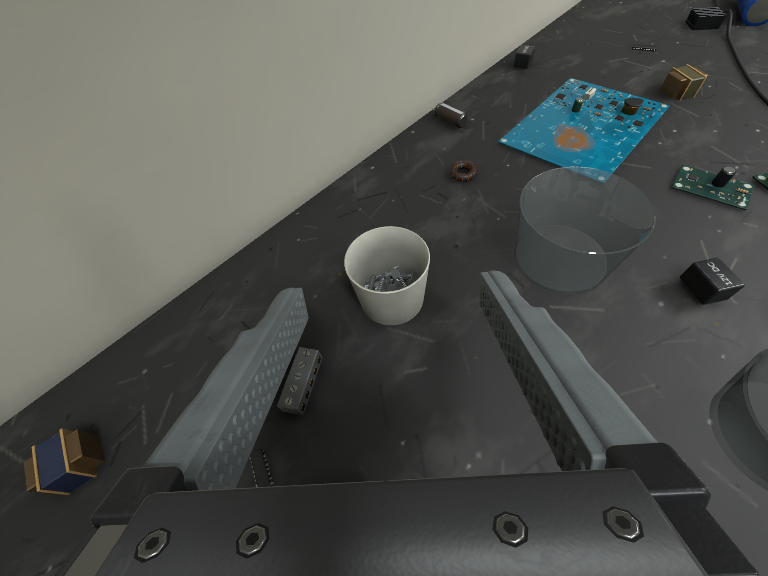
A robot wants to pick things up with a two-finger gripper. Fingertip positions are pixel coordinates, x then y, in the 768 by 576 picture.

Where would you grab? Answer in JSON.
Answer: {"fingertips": [[437, 172], [489, 175]]}

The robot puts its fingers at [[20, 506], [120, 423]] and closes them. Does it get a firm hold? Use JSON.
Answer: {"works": true}

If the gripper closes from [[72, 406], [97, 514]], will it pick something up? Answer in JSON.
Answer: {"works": true}

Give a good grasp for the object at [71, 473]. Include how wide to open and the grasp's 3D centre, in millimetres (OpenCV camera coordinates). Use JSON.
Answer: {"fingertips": [[24, 493], [117, 434]], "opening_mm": 51, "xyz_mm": [-178, 100, 206]}

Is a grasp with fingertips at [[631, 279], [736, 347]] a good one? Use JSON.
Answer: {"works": false, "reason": "misses"}

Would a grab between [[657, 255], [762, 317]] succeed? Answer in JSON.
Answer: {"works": true}

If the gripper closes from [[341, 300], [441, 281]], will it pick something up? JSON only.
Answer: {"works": true}

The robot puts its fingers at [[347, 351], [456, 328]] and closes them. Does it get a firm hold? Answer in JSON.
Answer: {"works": false, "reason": "slips"}

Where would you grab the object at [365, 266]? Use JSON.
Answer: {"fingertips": [[335, 293], [445, 278]]}

